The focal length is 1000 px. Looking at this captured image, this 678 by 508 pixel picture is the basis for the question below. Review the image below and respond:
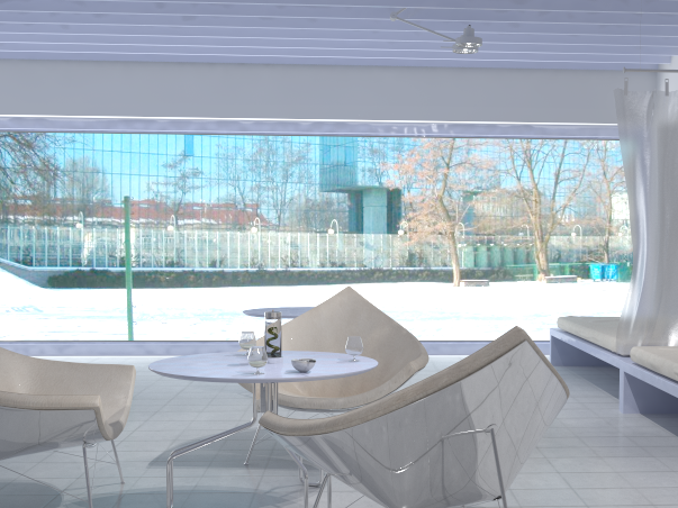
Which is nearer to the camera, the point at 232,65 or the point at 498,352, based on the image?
the point at 498,352

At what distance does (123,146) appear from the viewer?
10.3 metres

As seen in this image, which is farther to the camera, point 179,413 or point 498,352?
point 179,413

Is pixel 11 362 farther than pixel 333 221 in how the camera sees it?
No

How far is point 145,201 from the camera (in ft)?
33.7

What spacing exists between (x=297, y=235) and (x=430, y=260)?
1378mm

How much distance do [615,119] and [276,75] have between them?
2899mm

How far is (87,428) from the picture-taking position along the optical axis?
11.2ft

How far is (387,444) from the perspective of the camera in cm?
265

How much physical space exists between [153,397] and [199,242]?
407cm

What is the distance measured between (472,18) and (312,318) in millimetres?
2764

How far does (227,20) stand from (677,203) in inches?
131

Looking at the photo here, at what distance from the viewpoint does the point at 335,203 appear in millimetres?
10229

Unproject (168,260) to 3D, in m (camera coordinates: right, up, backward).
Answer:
(-1.71, -0.07, -10.27)

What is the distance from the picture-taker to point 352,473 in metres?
2.75

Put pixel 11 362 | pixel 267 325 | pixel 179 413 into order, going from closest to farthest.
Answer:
pixel 267 325
pixel 11 362
pixel 179 413

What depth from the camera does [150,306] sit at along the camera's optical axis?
10.3m

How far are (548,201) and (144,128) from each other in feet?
13.5

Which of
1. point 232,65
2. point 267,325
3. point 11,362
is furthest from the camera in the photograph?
point 232,65

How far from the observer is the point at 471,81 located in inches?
331

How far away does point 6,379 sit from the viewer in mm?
3978

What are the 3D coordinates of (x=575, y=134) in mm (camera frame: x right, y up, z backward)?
(2046, 1040, -8541)

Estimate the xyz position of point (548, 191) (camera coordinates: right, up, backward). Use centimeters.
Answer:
(216, 65, -1018)
